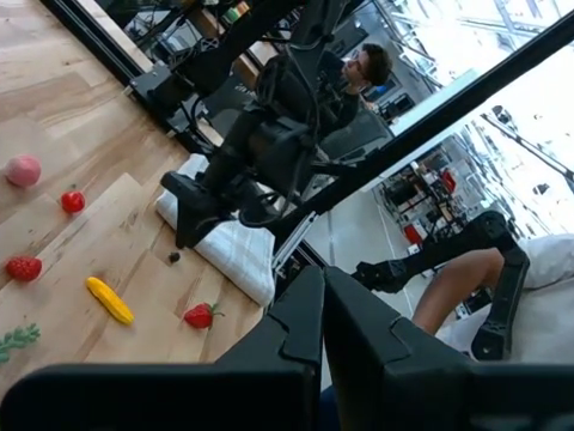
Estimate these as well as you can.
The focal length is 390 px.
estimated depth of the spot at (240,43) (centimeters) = 67.4
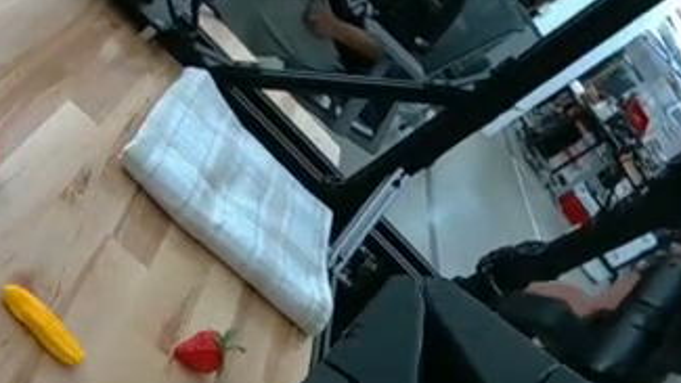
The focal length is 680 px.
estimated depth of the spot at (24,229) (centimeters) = 47.5
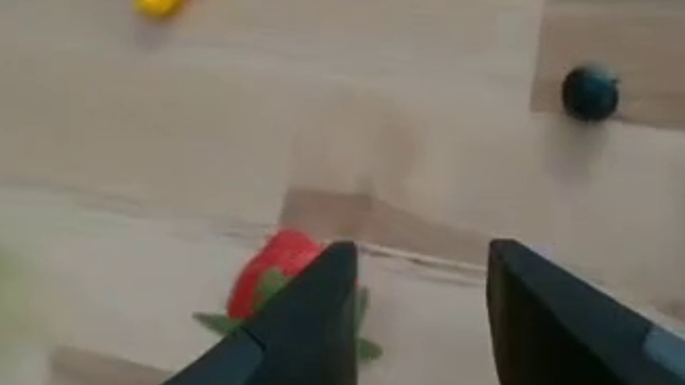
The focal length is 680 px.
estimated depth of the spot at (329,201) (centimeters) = 19.1
